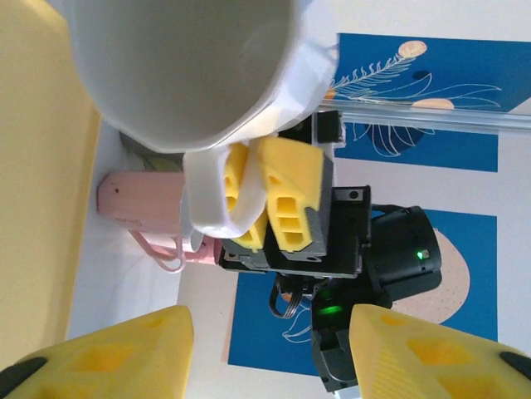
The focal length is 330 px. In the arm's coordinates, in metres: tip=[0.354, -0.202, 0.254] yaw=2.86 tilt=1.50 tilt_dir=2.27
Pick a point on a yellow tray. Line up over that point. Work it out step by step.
Yellow tray: at (48, 116)
Where the gripper would land: left of the picture
Offset right in the picture ≈ 0.188 m
Offset up in the picture ≈ -0.121 m
Picture right, in the arm's axes = (cos(yaw), sin(yaw)) = (cos(2.86), sin(2.86)) = (-0.961, 0.278)
Picture up, in the arm's axes = (-sin(yaw), cos(yaw)) = (-0.278, -0.961)
Move = offset right × picture right + offset up × picture up = 0.188 × (-0.961, 0.278) + (-0.121) × (-0.278, -0.961) = (-0.147, 0.169) m
New position = tip + move = (0.354, -0.202) + (-0.147, 0.169) = (0.207, -0.033) m
Length of the move = √((-0.147)² + 0.169²) = 0.224 m
Lined up before the move (within 0.02 m)? 0.224 ≥ 0.02, so no
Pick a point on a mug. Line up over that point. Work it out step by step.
Mug: at (144, 201)
Where the gripper would land: left of the picture
Offset right in the picture ≈ 0.162 m
Offset up in the picture ≈ -0.228 m
Picture right, in the arm's axes = (cos(yaw), sin(yaw)) = (cos(2.86), sin(2.86)) = (-0.961, 0.278)
Picture up, in the arm's axes = (-sin(yaw), cos(yaw)) = (-0.278, -0.961)
Move = offset right × picture right + offset up × picture up = 0.162 × (-0.961, 0.278) + (-0.228) × (-0.278, -0.961) = (-0.092, 0.264) m
New position = tip + move = (0.354, -0.202) + (-0.092, 0.264) = (0.262, 0.062) m
Length of the move = √((-0.092)² + 0.264²) = 0.280 m
Lined up before the move (within 0.02 m)? 0.280 ≥ 0.02, so no
